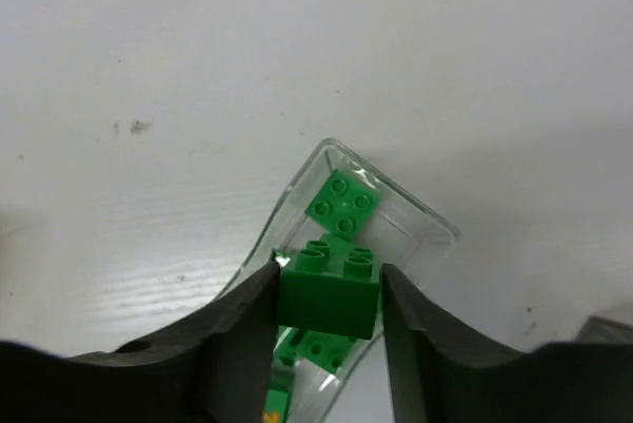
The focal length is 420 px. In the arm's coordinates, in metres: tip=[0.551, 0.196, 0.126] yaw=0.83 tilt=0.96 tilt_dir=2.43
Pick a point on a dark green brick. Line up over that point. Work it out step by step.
Dark green brick: at (325, 307)
Spot straight below the gripper: (330, 273)
Error right in the picture: about 0.000 m
Error up in the picture: about -0.011 m
Picture right, in the arm's axes = (cos(yaw), sin(yaw)) = (cos(0.83), sin(0.83)) = (0.675, 0.738)
Picture up, in the arm's axes = (-sin(yaw), cos(yaw)) = (-0.738, 0.675)
Move = error right * picture right + error up * picture up = 0.000 * (0.675, 0.738) + (-0.011) * (-0.738, 0.675) = (0.008, -0.007) m
Goal = tip + move = (0.551, 0.196) + (0.008, -0.007) = (0.559, 0.189) m
Distance to move = sqrt(0.008^2 + (-0.007)^2) = 0.011 m
Lined up to begin with (within 0.02 m)? 0.011 < 0.02, so yes
